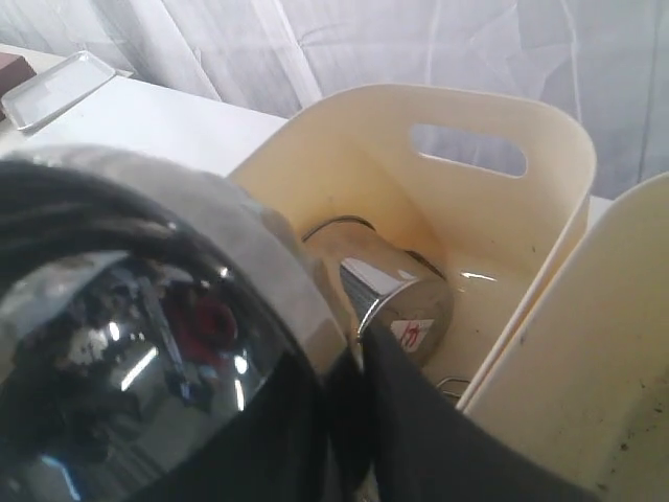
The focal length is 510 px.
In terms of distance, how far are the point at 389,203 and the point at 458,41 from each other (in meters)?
0.165

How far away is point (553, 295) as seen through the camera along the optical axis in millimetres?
176

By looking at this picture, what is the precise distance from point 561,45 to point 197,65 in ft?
1.906

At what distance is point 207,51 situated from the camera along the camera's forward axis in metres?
0.743

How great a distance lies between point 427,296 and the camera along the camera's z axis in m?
0.295

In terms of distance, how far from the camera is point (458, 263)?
34.7 centimetres

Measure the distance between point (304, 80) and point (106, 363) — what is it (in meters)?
0.521

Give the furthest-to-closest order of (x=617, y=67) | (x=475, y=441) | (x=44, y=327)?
1. (x=617, y=67)
2. (x=44, y=327)
3. (x=475, y=441)

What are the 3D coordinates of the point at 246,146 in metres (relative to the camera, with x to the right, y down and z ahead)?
(-0.097, -0.092, 0.575)

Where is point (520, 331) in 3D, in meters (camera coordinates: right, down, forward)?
(0.061, 0.033, 0.169)

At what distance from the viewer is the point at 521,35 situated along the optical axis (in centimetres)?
38.1

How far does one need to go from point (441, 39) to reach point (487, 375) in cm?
34.1

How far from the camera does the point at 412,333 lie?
29.6 cm

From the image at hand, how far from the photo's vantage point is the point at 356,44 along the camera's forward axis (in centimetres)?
50.9

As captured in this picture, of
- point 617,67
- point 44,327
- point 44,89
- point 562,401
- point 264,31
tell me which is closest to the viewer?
point 44,327

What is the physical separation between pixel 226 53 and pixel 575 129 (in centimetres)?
58.1

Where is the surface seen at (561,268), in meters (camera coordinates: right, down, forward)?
(0.079, 0.013, 0.178)

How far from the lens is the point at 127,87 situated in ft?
2.600

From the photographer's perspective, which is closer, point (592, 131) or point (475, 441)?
point (475, 441)

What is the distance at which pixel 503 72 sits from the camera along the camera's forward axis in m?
0.414

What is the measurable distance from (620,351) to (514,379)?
8.5cm

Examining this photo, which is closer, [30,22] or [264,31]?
[264,31]

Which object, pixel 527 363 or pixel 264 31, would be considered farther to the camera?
pixel 264 31
